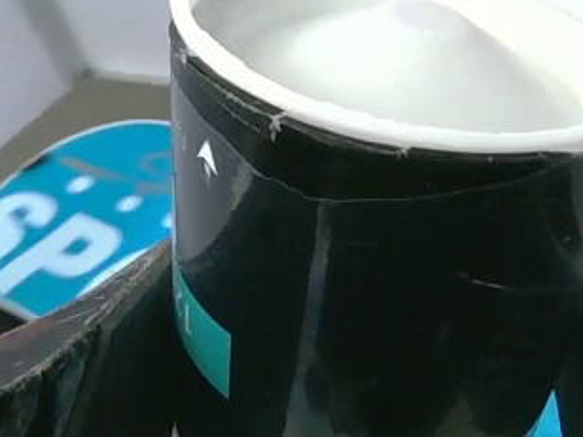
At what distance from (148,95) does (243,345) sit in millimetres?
842

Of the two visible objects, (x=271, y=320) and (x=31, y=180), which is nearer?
(x=271, y=320)

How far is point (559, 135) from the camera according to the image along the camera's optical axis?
0.081 metres

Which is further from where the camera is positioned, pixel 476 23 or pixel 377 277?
pixel 476 23

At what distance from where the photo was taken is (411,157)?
79 millimetres

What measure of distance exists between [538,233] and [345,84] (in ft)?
0.129

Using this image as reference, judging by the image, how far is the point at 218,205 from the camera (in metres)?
0.095

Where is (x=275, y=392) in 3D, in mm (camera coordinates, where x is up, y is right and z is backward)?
(-24, -2, -105)

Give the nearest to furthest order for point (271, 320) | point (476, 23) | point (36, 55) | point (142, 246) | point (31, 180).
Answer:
point (271, 320)
point (476, 23)
point (142, 246)
point (31, 180)
point (36, 55)

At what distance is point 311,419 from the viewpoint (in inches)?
4.13

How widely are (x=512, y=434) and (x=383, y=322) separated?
0.121 feet

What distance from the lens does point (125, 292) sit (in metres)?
0.119

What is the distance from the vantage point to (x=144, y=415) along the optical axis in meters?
0.121

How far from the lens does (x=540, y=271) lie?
9.1 centimetres

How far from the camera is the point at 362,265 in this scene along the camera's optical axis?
88 mm

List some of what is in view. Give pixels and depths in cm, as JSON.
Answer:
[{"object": "tube", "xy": [394, 320], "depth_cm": 9.2}]

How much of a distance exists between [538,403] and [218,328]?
51 mm

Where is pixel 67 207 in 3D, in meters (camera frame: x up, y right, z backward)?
(0.012, -0.210, -0.740)
